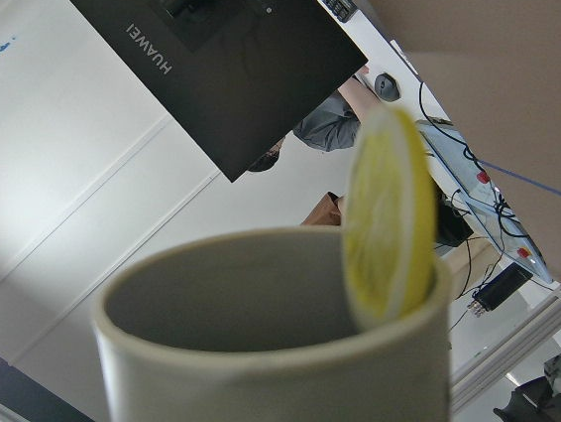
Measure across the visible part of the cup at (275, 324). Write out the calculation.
Physical span ≈ 7.4 cm
Edge pixels: (94, 324), (446, 324)
Span in the image = 446 − 94 = 352 px
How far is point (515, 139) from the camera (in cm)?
63.7
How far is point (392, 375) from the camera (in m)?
0.080
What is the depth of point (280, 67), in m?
0.790
